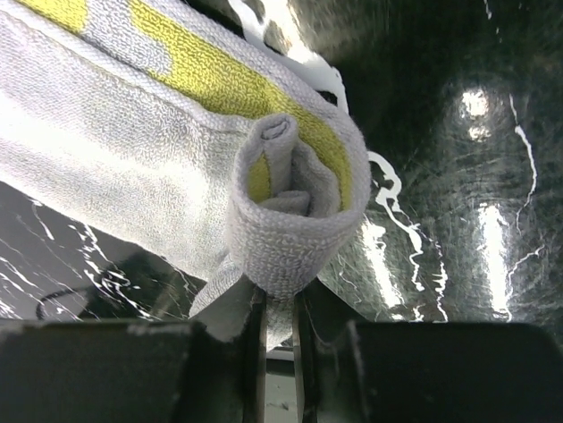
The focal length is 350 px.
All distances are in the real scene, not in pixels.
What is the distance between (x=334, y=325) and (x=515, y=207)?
0.281 ft

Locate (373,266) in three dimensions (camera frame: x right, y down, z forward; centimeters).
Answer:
(4.2, 2.5, 16.0)

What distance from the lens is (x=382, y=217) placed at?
0.459ft

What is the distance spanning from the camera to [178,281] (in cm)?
23.1

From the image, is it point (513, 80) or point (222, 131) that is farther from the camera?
point (222, 131)

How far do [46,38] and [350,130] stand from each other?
0.12m

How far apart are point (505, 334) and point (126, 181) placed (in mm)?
167

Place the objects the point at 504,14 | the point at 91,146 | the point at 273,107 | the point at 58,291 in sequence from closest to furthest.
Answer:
the point at 504,14, the point at 273,107, the point at 91,146, the point at 58,291

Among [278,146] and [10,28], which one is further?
[10,28]

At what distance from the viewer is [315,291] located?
9.8 cm

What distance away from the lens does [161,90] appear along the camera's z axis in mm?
128

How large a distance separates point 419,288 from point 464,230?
0.04 meters

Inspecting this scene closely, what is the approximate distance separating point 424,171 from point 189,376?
10.5cm

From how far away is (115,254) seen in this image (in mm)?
234

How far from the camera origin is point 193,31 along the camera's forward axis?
0.11m

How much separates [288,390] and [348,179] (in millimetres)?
245

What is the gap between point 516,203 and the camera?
0.12m

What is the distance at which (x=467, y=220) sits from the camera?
0.13m

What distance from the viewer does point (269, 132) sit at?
0.10 metres

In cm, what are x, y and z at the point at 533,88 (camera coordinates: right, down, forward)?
(6.8, -3.3, 9.4)

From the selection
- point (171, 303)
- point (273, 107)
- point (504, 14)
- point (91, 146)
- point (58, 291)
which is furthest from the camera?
point (58, 291)

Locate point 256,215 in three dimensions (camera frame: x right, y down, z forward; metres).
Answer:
(-0.006, 0.001, 0.090)

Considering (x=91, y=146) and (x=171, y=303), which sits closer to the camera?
(x=91, y=146)
